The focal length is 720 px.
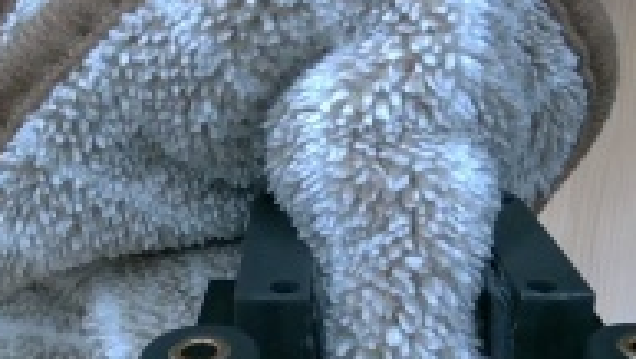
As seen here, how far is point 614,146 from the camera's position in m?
0.236

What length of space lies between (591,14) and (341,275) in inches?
2.12

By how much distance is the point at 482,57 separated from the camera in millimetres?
97

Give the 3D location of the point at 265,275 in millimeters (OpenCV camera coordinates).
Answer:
(-6, 12, 88)

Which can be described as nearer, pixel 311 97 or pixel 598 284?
pixel 311 97

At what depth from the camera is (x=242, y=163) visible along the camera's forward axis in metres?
0.109

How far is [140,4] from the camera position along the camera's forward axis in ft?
0.323

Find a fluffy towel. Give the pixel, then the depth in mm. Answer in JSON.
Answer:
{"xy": [294, 77], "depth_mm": 101}

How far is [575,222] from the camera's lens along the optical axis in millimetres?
218

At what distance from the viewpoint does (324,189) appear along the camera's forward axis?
0.094 m

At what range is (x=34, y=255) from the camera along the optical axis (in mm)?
112

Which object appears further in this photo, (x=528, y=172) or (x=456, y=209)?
(x=528, y=172)

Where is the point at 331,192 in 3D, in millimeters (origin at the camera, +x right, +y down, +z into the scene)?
(2, 2, 93)

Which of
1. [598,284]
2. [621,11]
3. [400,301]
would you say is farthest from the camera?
[621,11]

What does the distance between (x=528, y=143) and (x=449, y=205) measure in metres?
0.026

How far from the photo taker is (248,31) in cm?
9.7

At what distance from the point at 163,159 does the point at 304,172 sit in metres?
0.025
